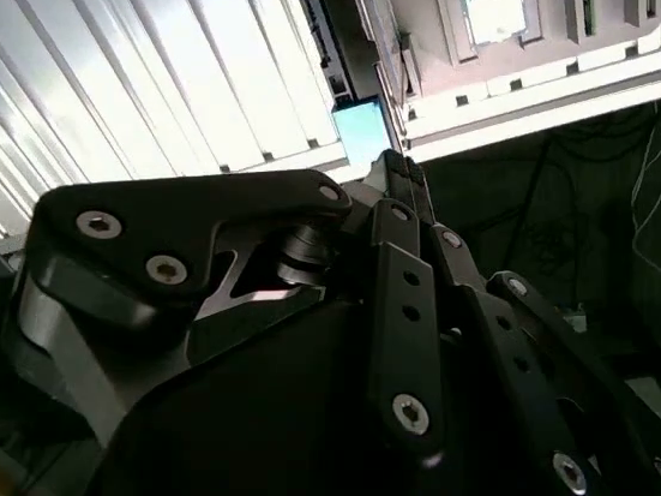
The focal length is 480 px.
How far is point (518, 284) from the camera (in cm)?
12.1
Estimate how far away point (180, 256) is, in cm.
7.6
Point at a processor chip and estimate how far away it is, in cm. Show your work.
Location: (492, 6)
Endpoints: (466, 18), (522, 4)
Span in pixels = √((522 − 466)² + (18 − 4)²) = 58 px
Actual span ≈ 3.5 cm
Distance = focal length × actual span ÷ span in pixels = 480 × 3.5 ÷ 58 = 29.0 cm
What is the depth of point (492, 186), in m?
1.332
